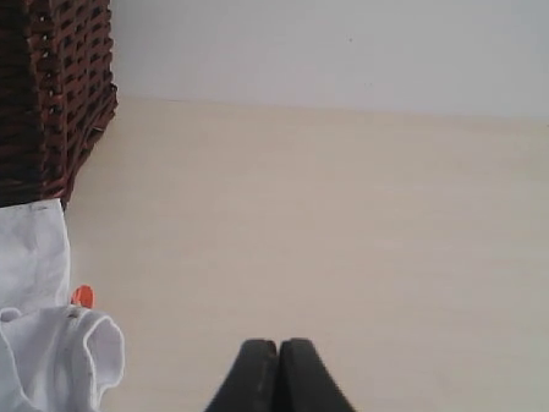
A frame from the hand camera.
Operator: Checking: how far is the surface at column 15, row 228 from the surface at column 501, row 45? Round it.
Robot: Roughly 50 centimetres in a straight line.
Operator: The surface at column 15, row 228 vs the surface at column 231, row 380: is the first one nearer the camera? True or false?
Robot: False.
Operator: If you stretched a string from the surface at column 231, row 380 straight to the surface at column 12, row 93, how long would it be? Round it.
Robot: About 37 centimetres apart.
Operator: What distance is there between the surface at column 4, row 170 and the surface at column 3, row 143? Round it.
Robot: Around 2 centimetres, point to point.
